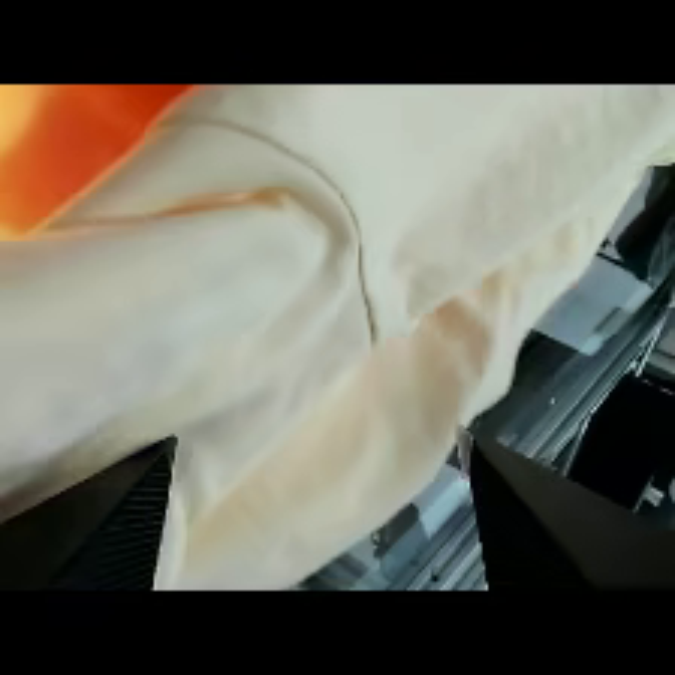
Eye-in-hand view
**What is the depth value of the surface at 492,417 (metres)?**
Around 0.518 metres

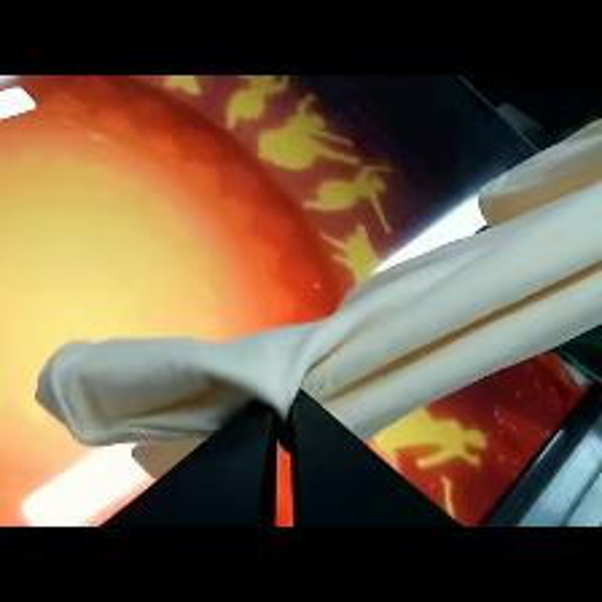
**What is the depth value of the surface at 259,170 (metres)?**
Around 0.891 metres

